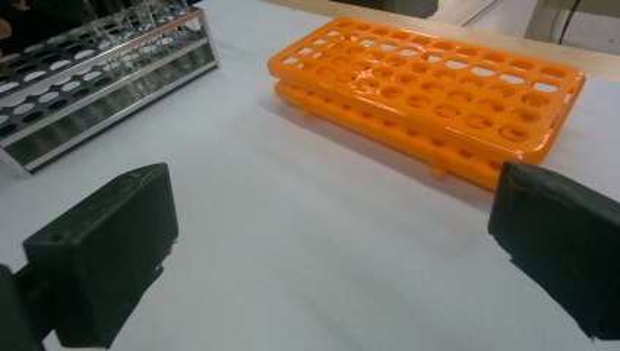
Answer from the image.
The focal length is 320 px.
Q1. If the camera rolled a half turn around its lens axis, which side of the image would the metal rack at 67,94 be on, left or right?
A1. right

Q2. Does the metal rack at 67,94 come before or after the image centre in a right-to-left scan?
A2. after

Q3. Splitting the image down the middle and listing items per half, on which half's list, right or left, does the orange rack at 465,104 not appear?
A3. left

